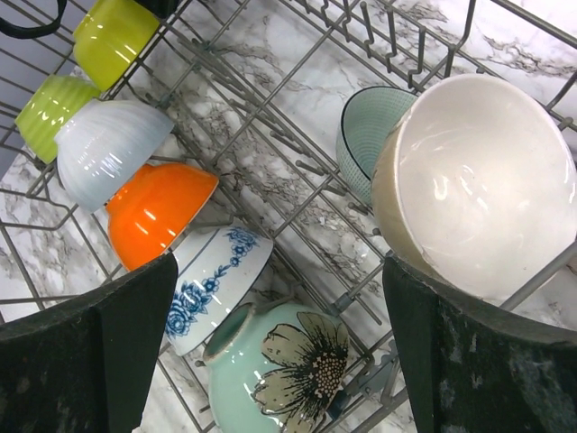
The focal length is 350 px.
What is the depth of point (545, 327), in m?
0.075
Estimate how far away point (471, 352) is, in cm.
7.4
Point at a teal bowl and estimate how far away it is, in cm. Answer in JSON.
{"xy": [373, 110], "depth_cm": 28.7}
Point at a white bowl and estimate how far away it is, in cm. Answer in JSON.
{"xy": [111, 137], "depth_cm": 29.6}
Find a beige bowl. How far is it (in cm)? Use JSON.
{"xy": [475, 178], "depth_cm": 20.3}
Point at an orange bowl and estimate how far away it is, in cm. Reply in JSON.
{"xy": [155, 205], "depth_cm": 28.2}
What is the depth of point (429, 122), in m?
0.187
